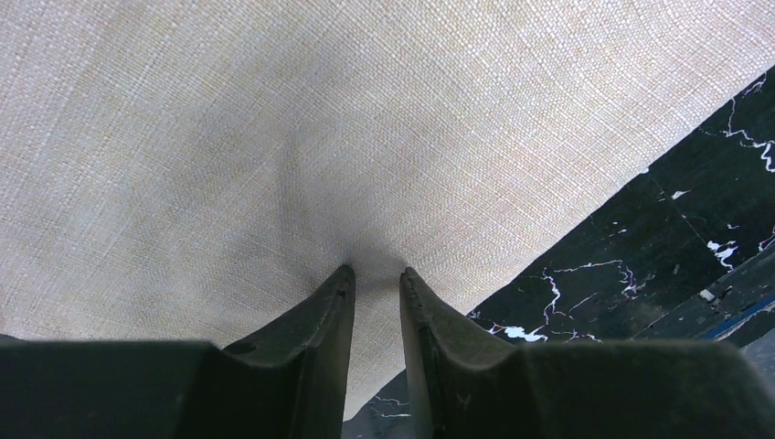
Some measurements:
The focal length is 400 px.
Operator: What about the cloth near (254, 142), within 10 centimetres of the jaw tips? Reply YES or NO.
Robot: YES
